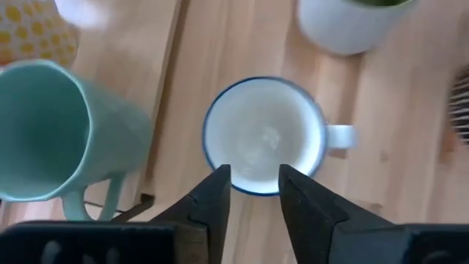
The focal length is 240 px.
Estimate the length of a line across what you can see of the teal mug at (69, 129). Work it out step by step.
Actual size ≈ 7.6 cm
Endpoints: (48, 199), (84, 80)
Apparent size = √((84 - 48)² + (199 - 80)²) = 124 px
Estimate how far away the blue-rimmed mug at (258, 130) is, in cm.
16.5
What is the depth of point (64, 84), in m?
0.171
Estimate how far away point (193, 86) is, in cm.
28.2
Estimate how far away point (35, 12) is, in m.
0.198
